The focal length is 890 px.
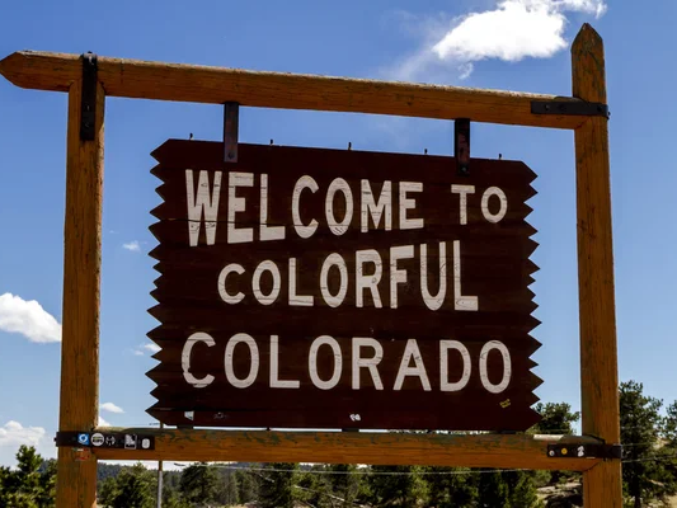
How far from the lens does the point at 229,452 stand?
20.6 ft

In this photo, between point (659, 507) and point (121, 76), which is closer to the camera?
point (121, 76)

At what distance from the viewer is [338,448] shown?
20.9 feet

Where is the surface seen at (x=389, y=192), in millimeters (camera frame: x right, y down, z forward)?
(387, -469, 6805)

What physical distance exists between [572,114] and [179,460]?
159 inches

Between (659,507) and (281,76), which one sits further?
(659,507)

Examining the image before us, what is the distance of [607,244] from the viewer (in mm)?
7019

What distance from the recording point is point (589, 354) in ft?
22.6

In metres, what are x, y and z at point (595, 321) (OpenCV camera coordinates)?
(1.98, 0.52, 6.91)

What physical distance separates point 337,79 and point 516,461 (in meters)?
3.18

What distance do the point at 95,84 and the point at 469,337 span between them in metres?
3.38

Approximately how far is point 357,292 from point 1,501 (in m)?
56.2

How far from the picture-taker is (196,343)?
643cm

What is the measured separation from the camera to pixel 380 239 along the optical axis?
6.72 m

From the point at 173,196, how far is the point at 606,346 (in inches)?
137

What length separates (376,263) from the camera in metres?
6.69

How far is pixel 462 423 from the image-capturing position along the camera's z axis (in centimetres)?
663

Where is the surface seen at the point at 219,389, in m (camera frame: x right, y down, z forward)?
(-0.86, 0.97, 6.40)

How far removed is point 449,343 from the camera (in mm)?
6711

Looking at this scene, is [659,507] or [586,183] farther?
[659,507]

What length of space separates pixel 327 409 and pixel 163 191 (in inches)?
78.8
